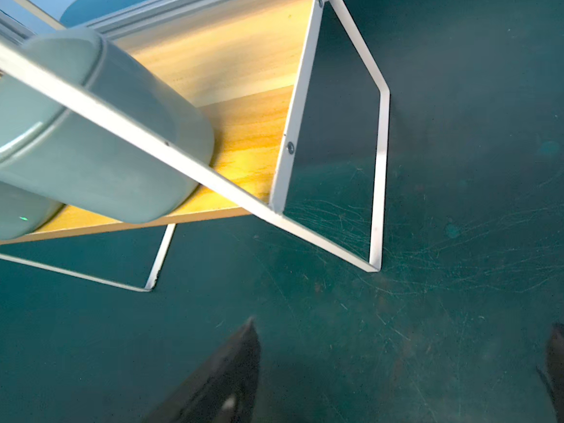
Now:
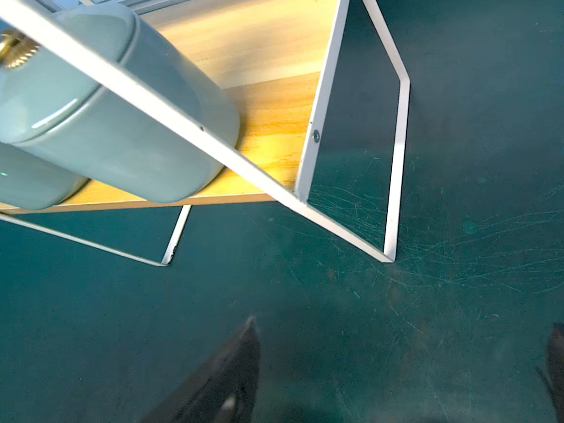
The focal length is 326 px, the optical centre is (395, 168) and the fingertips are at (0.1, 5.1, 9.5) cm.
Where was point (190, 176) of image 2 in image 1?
[165, 195]
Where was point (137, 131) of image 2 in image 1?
[107, 152]
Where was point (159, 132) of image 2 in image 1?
[129, 151]
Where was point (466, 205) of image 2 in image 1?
[449, 209]
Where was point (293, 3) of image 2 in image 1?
[266, 20]
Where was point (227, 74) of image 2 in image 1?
[202, 93]
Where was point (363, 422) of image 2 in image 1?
out of view
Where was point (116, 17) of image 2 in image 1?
[82, 40]
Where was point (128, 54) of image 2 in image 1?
[94, 77]
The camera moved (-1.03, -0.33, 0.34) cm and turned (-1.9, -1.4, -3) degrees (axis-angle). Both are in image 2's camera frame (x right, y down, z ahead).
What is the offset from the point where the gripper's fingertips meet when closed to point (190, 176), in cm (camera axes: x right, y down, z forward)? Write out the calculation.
Match in image 1: (165, 195)
Lens distortion: small
Without the rotation = (165, 195) rotated by (1.9, 1.4, 3) degrees = (176, 172)
Parallax in x = 176 - 190 = -14 px
Pixels from centre = 176 - 395 = -219 px
Depth = (focal length × move right - pixels from centre × move ahead) / parallax = (326 × (-1.03) - (-219) × 0.34) / (-14) = (-335.78 - (-74.46)) / (-14) = -261.32 / (-14) = 18.7 cm
Right of the camera = (x - centre x) × depth / focal length = (190 - 395) × 18.7 / 326 = -11.8 cm
Down from the camera = (y - centre y) × depth / focal length = (176 - 168) × 18.7 / 326 = 0.5 cm
Offset = (right, down, depth) - fingertips = (-11.8, 0.5, 18.7) - (0.1, 5.1, 9.5) = (-11.9, -4.6, 9.2) cm
Between the fingers? no
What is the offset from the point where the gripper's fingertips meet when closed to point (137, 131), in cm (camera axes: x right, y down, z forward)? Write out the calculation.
Match in image 1: (107, 152)
Lens distortion: small
Without the rotation = (107, 152) rotated by (1.9, 1.4, 3) degrees = (122, 127)
Parallax in x = 122 - 137 = -15 px
Pixels from centre = 122 - 395 = -273 px
Depth = (focal length × move right - pixels from centre × move ahead) / parallax = (326 × (-1.03) - (-273) × 0.34) / (-15) = (-335.78 - (-92.82)) / (-15) = -242.96 / (-15) = 16.2 cm
Right of the camera ≈ -12.9 cm
Down from the camera ≈ -1.7 cm
Offset = (right, down, depth) - fingertips = (-12.9, -1.7, 16.2) - (0.1, 5.1, 9.5) = (-13.0, -6.8, 6.7) cm
Between the fingers? no
